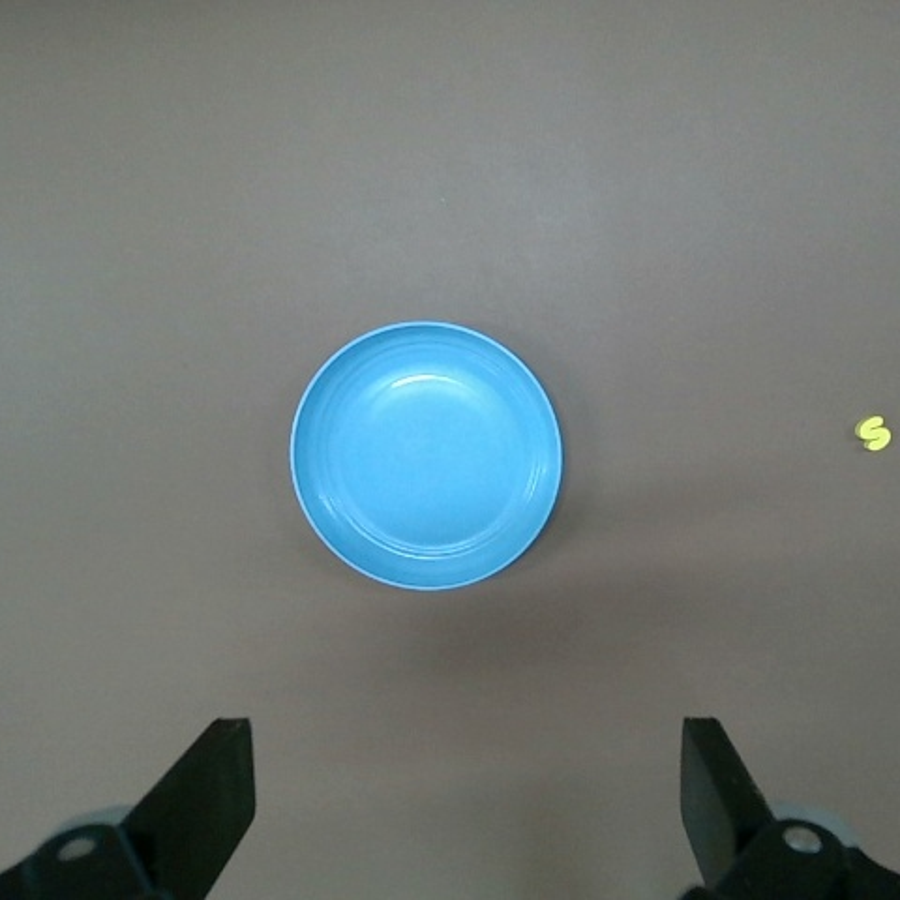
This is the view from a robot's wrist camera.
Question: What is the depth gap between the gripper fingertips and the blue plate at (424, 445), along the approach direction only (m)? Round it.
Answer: approx. 0.39 metres

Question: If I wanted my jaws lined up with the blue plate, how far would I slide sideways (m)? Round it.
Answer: 0.06 metres to the left

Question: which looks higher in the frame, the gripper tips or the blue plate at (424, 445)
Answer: the blue plate at (424, 445)

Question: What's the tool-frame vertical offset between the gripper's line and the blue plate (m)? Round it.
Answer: 0.04 metres up

